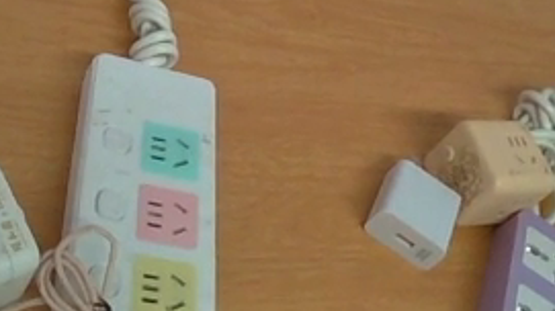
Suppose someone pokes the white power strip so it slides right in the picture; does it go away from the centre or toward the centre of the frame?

Toward the centre.

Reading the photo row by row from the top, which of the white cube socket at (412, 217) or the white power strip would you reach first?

The white power strip.

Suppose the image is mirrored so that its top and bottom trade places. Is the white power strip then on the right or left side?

Left.

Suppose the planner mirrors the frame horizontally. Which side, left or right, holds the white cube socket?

Left.

